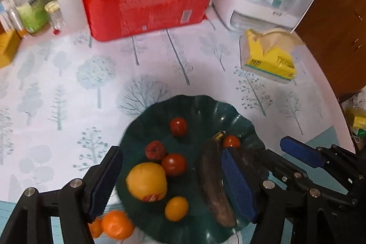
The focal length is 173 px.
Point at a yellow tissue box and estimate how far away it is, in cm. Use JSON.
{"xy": [269, 58], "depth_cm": 32.0}
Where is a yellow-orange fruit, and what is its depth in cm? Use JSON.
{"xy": [146, 181], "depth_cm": 19.5}
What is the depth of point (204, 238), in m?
0.192
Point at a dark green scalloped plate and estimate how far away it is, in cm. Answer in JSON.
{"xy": [238, 119], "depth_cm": 27.9}
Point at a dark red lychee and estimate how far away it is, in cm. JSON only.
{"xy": [155, 150], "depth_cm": 23.7}
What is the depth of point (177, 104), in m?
0.280
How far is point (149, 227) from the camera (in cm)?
19.3
